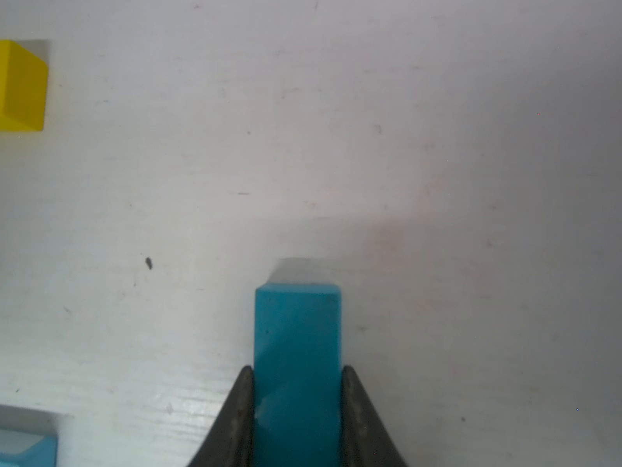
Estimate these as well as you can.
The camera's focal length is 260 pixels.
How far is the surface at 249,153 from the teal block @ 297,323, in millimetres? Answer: ~62 mm
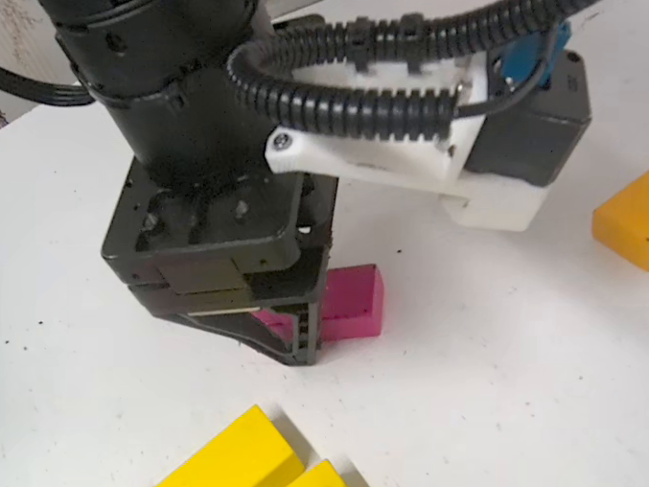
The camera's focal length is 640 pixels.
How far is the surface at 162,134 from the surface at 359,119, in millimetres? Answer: ~73 mm
